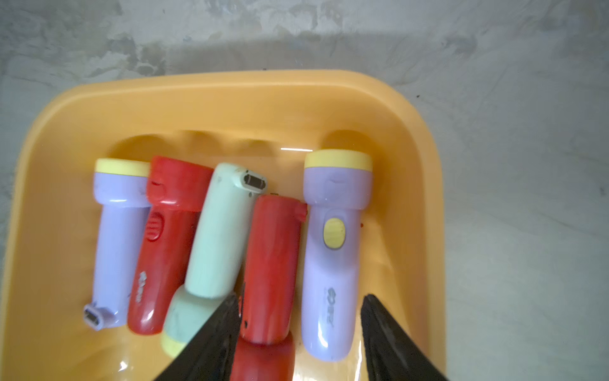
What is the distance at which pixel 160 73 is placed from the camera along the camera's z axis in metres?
0.214

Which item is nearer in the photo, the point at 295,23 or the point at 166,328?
the point at 166,328

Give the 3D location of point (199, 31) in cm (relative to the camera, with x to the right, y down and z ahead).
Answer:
(-9.8, -14.2, 20.8)

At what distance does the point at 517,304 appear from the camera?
147 mm

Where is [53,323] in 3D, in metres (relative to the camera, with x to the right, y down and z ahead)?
(-0.187, 0.095, 0.161)

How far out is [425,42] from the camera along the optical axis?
0.170 metres

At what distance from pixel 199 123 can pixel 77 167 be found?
0.099 meters

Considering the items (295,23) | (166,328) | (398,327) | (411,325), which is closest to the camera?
(398,327)

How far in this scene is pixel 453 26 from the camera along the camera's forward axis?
16.7 centimetres

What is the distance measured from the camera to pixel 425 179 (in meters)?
0.099

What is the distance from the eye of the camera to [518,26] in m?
0.159

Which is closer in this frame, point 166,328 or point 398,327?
point 398,327

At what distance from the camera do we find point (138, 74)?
21.9 centimetres

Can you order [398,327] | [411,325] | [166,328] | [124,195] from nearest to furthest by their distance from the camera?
[398,327], [411,325], [166,328], [124,195]

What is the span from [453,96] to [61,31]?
1.348 feet

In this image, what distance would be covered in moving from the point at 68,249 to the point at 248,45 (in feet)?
0.703

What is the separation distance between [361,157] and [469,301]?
12.7 cm

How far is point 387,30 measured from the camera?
6.92 inches

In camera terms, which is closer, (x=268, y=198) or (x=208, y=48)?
(x=268, y=198)

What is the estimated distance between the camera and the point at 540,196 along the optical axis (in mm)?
149

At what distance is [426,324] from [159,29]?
314 millimetres

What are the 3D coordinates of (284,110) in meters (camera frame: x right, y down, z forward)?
(-0.010, -0.048, 0.140)

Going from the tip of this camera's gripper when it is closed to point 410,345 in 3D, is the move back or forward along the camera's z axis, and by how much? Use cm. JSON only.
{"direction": "back", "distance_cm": 2.9}

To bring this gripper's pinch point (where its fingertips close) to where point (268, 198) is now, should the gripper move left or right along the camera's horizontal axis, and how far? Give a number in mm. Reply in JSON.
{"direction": "left", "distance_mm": 23}

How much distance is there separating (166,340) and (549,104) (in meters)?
0.302

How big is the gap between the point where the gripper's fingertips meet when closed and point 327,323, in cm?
4.5

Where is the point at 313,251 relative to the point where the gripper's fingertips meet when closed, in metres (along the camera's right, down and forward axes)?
(0.008, -0.014, 0.042)
